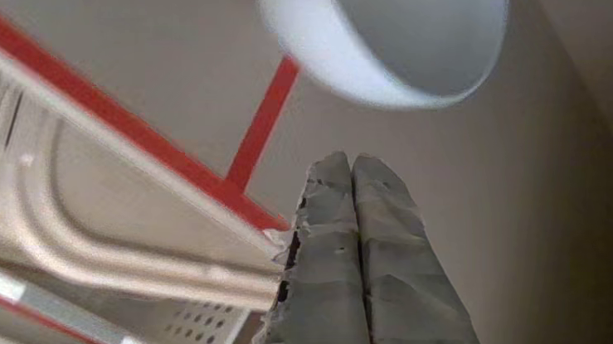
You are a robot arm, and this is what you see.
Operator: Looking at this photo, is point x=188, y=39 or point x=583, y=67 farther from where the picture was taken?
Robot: point x=583, y=67
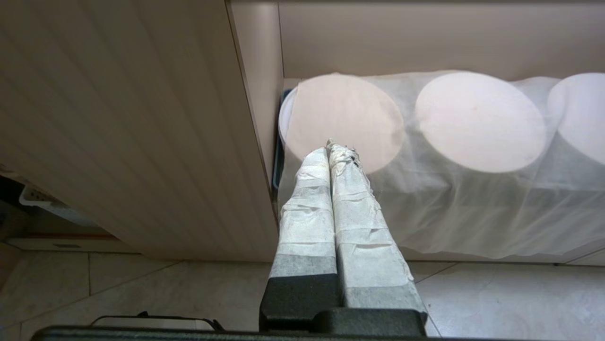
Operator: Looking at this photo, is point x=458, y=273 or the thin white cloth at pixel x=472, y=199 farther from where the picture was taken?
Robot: point x=458, y=273
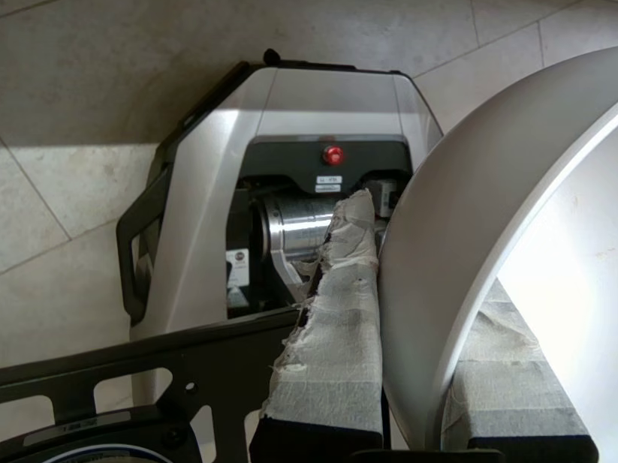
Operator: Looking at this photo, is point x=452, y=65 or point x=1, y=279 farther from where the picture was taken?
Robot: point x=452, y=65
